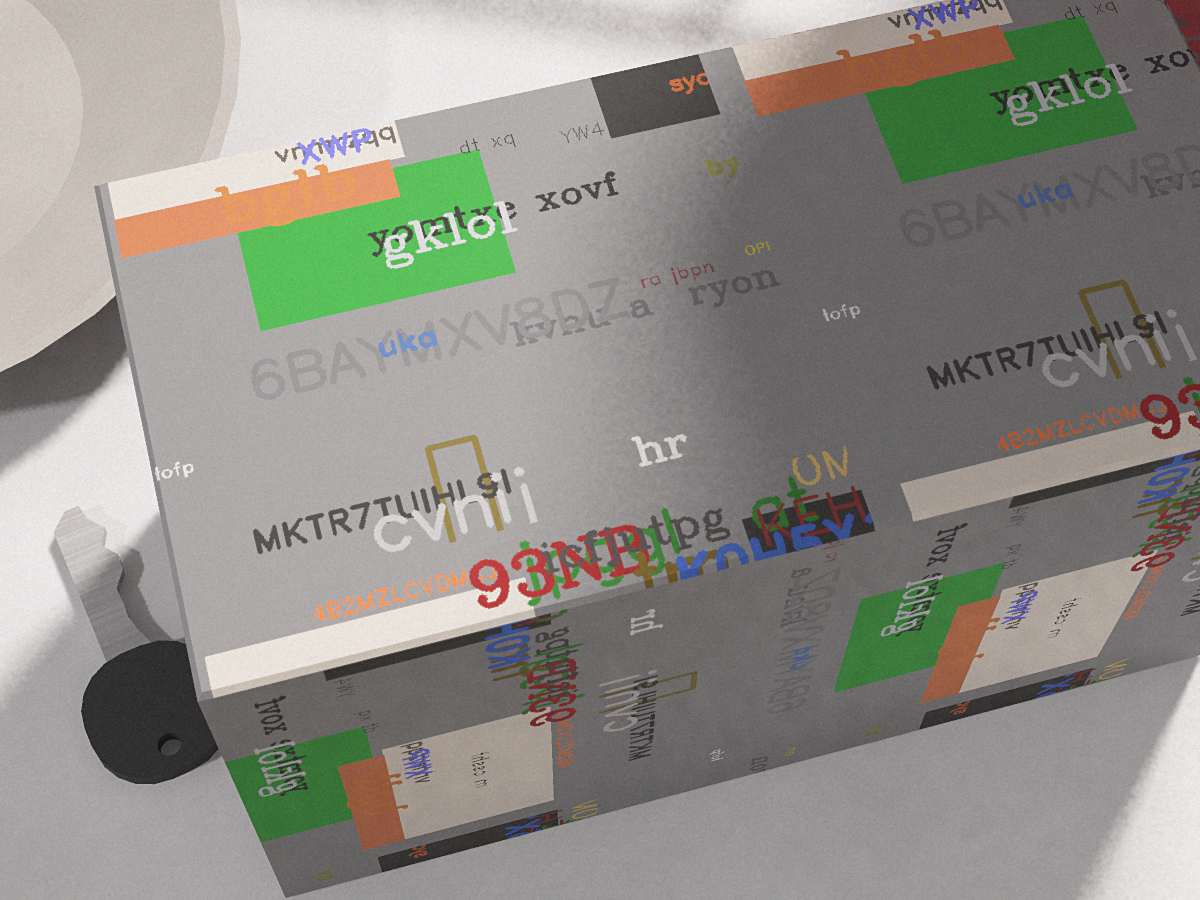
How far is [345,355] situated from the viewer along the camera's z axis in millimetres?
287

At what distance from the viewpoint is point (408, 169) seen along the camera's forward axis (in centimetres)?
30.1

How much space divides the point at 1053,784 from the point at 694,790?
0.060 m

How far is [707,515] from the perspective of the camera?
0.276 metres

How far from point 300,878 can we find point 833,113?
5.74 inches

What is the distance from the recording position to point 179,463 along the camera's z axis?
27.9cm

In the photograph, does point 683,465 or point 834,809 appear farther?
point 834,809

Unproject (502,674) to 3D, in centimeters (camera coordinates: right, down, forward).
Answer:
(-1.3, 3.0, 28.4)

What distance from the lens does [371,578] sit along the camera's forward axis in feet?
0.892

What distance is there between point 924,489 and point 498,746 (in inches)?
2.96

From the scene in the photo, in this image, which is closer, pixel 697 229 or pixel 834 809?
pixel 697 229

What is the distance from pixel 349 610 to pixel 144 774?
3.83 inches

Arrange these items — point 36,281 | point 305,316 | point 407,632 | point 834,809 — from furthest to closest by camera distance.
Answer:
point 36,281 > point 834,809 > point 305,316 > point 407,632

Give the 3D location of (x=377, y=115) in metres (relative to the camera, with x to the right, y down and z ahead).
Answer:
(-0.044, -0.066, 0.417)

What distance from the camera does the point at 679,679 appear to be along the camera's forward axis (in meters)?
0.305

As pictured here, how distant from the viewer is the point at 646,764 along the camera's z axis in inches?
13.14

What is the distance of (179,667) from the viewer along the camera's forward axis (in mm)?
359
